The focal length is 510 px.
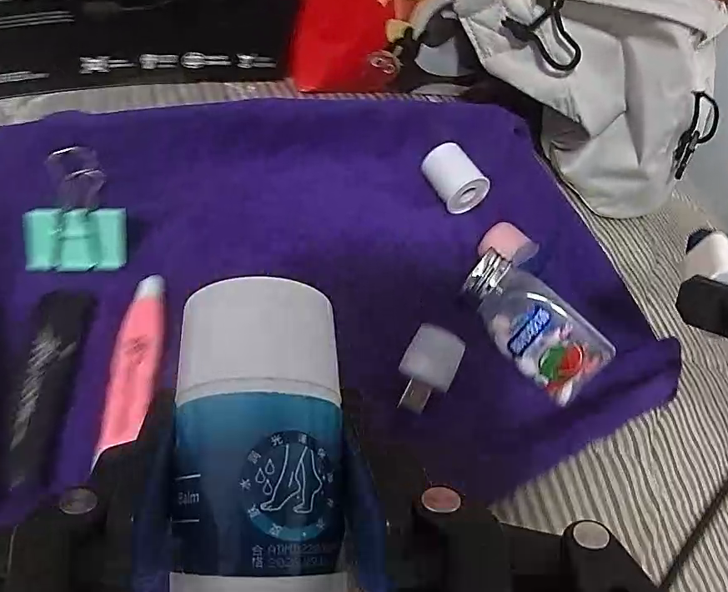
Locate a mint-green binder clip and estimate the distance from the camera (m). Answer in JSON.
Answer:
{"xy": [75, 241], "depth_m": 0.189}

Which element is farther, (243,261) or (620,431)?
(620,431)

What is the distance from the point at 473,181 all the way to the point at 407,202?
0.131 feet

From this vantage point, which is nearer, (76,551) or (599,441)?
(76,551)

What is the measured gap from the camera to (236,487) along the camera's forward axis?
8.6cm

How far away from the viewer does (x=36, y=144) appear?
193mm

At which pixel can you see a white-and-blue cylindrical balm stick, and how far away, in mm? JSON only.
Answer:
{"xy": [256, 445], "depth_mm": 89}

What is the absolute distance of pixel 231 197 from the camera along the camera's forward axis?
0.805 ft

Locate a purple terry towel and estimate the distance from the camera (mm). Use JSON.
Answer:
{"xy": [248, 162], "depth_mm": 255}

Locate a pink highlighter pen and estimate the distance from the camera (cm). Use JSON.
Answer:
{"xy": [131, 370], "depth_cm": 17.0}

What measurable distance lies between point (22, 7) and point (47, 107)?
0.220 ft

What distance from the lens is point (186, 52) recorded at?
278mm

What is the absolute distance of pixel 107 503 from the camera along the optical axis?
0.238ft

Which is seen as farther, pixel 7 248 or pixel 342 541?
pixel 7 248

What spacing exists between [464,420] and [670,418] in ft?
0.53

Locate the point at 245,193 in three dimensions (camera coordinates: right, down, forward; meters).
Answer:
(-0.059, -0.052, 0.250)

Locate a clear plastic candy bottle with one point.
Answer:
(540,333)

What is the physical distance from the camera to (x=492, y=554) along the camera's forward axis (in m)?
0.07

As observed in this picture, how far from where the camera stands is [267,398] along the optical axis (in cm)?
9.3

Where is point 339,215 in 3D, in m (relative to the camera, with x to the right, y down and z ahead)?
(-0.012, -0.042, 0.265)

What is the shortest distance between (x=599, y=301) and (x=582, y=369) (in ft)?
0.21

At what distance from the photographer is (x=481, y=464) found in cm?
21.1
